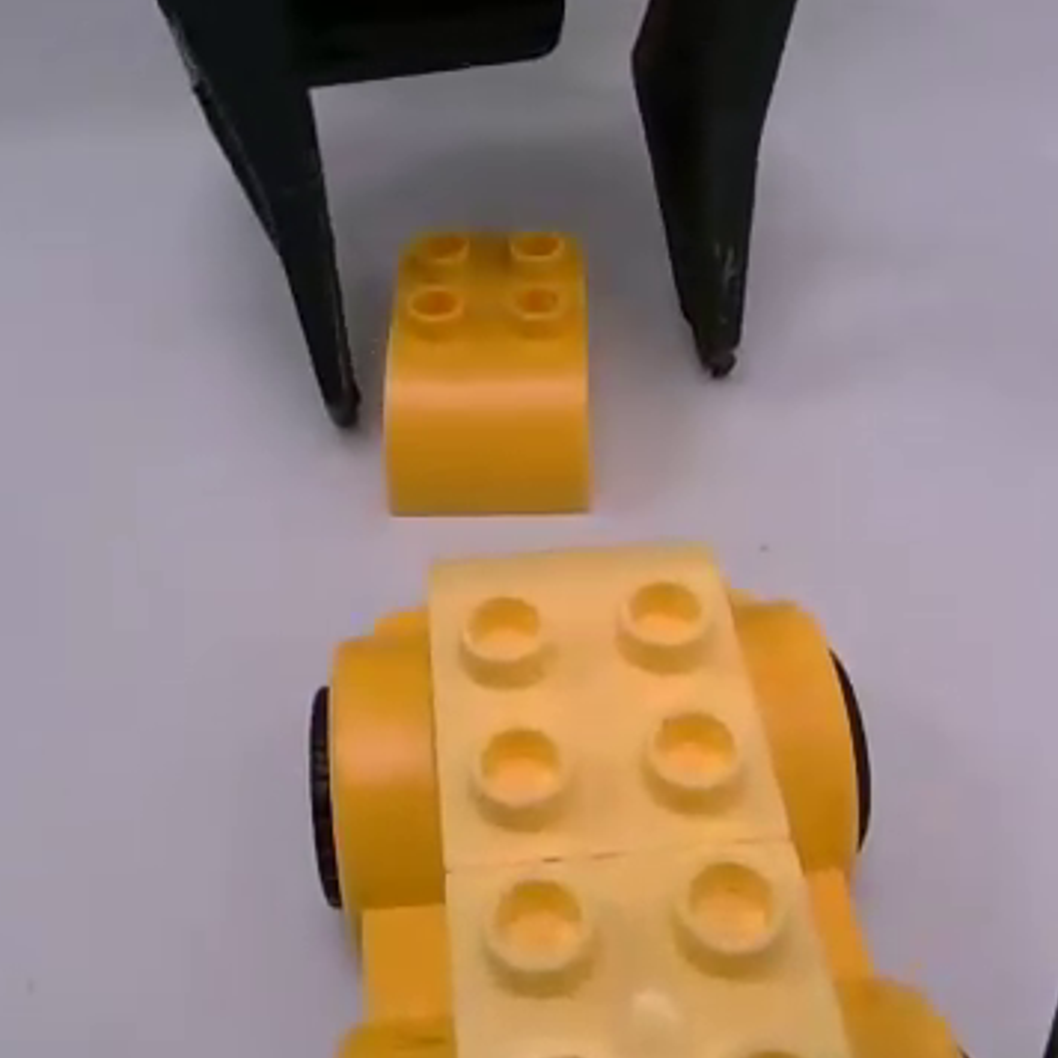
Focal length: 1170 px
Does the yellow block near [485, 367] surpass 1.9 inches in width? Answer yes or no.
No
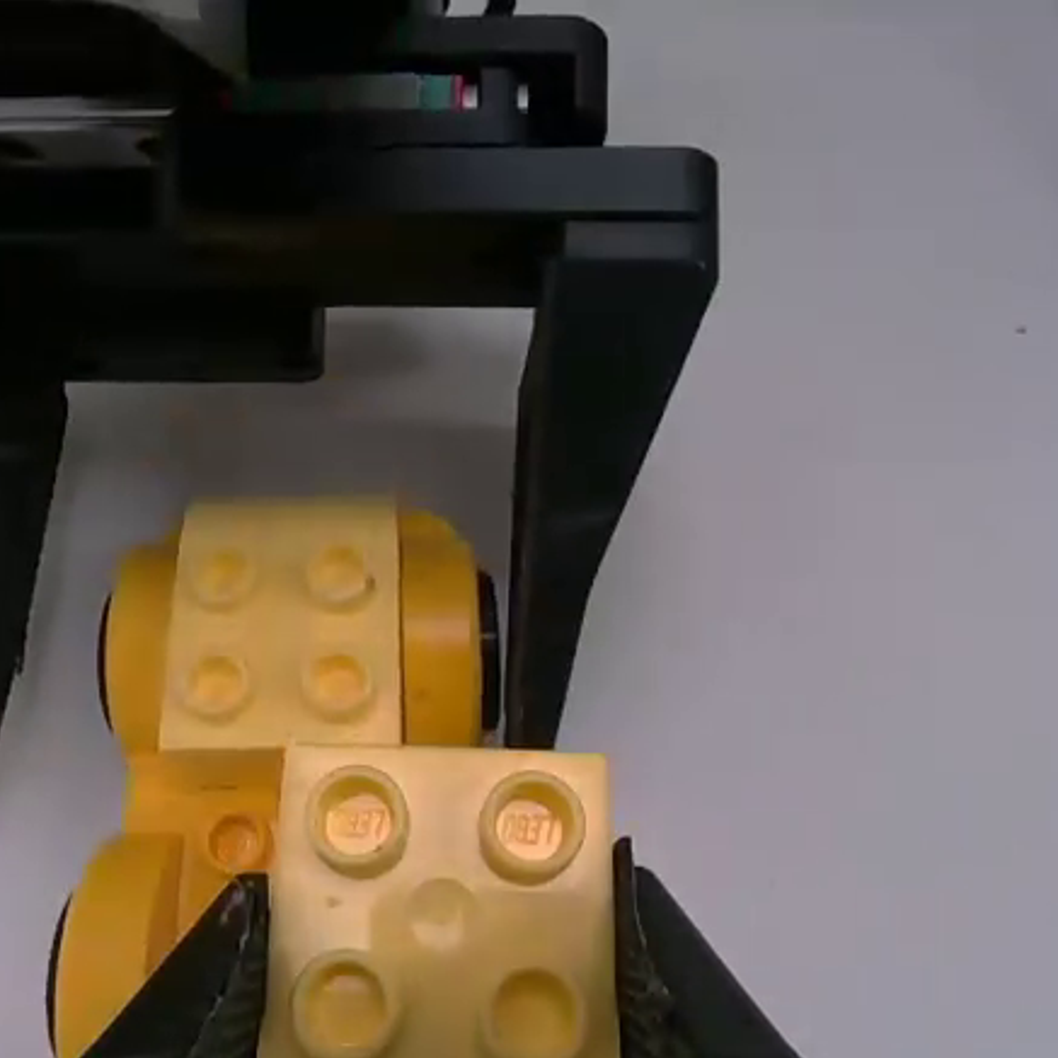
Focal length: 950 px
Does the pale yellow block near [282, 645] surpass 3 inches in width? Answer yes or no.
No
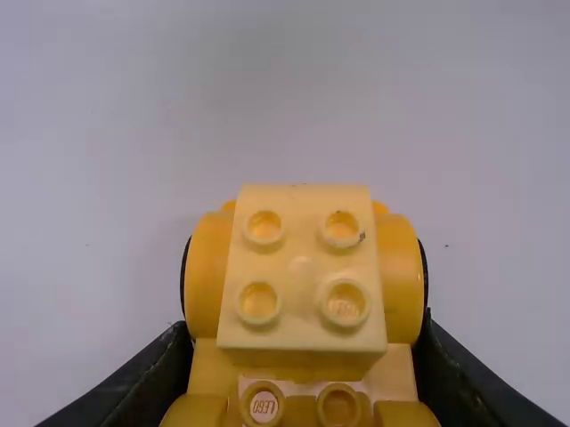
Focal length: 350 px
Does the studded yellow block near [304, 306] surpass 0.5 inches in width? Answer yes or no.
Yes
